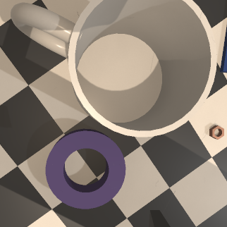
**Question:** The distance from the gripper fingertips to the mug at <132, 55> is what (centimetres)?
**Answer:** Close to 13.3 cm.

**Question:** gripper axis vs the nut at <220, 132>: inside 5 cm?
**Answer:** no

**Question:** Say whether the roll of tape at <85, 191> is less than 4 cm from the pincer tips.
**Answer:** no

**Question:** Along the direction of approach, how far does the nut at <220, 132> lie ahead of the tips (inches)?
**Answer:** Approx. 4.2 in.

